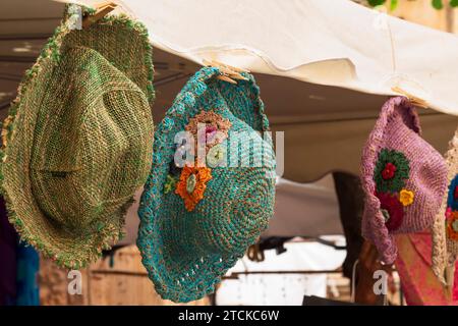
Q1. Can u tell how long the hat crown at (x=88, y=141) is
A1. 0.22 m

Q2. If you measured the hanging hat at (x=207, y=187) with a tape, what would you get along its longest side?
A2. 0.32 m

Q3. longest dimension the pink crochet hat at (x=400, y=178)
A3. 0.27 m

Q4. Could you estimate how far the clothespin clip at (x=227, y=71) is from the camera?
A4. 1.76 m

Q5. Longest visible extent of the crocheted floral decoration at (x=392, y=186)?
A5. 0.13 m

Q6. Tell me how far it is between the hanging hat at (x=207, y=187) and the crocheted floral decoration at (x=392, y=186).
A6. 0.47 m

